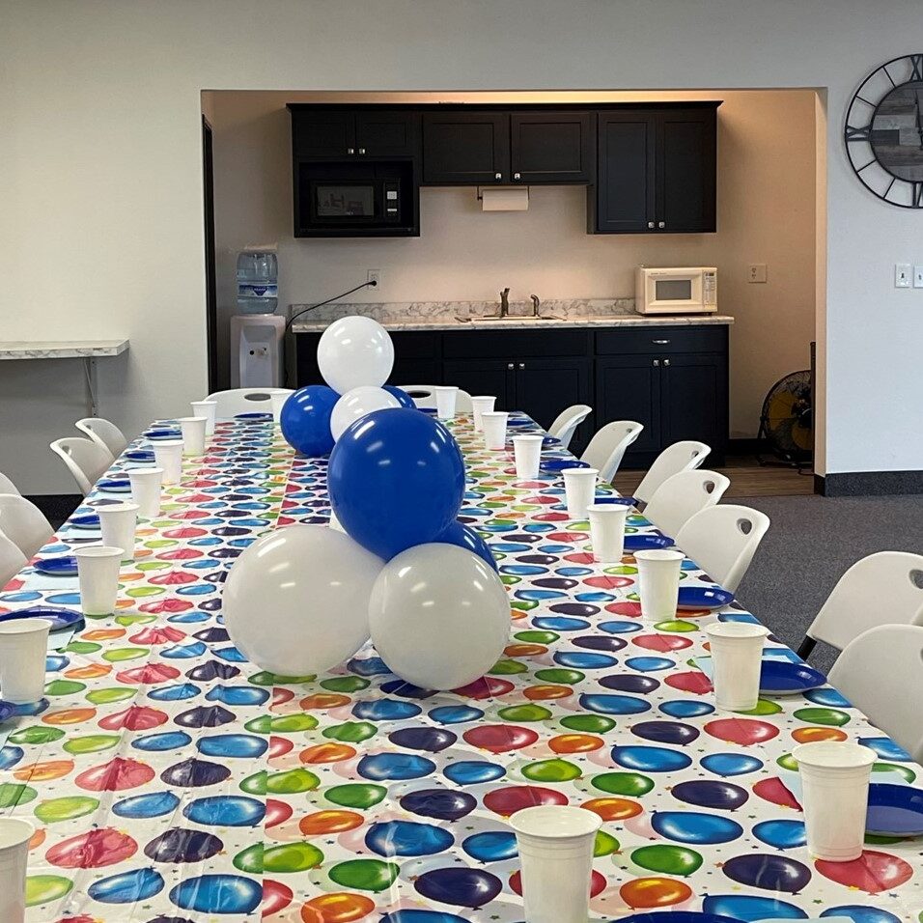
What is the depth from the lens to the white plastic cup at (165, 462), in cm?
347.7
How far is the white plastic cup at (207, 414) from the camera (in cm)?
434.0
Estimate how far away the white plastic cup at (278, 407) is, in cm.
470.7
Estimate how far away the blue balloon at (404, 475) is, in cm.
199.7
